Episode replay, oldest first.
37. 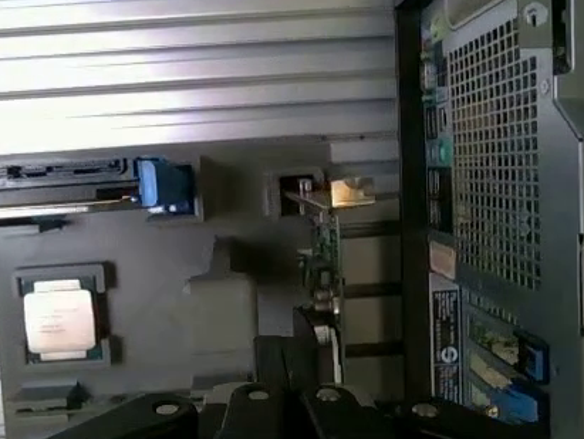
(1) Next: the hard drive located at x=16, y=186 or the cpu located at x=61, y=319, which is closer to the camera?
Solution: the hard drive
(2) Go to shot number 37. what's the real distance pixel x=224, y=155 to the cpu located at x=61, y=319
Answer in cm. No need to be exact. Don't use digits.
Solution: fourteen centimetres
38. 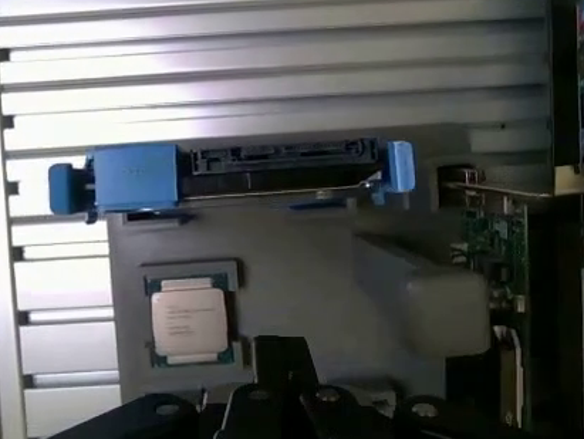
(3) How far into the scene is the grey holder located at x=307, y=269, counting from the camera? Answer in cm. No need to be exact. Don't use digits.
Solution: thirty-three centimetres
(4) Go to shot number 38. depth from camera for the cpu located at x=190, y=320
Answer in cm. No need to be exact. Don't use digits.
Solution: thirty-one centimetres
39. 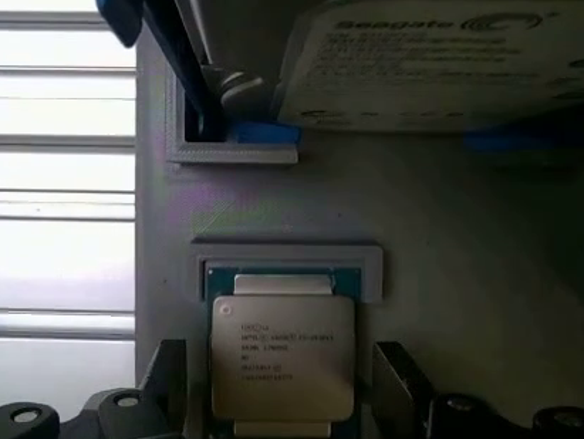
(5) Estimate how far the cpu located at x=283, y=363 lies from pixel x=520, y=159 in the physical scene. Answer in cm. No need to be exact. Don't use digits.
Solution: nine centimetres
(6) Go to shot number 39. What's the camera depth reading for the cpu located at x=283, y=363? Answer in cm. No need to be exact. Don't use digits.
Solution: sixteen centimetres
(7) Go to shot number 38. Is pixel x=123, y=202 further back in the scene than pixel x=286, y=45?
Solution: no
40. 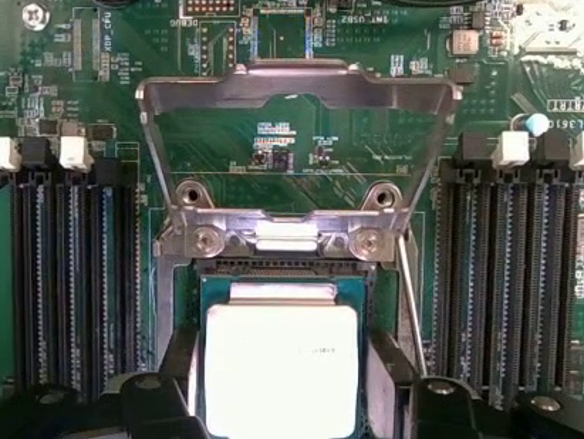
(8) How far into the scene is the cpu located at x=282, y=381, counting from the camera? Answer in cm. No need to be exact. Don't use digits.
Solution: fifteen centimetres
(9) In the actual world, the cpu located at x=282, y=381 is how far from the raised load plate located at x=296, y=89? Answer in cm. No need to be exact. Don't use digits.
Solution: eight centimetres
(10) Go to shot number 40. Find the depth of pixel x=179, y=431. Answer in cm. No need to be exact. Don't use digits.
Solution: nine centimetres
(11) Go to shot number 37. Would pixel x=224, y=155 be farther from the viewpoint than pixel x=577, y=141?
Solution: yes
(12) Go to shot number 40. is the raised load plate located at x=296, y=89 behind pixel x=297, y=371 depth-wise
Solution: no
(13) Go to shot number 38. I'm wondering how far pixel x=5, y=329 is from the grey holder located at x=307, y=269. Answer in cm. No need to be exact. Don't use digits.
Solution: eighteen centimetres
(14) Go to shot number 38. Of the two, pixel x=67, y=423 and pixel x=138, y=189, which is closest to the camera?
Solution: pixel x=138, y=189
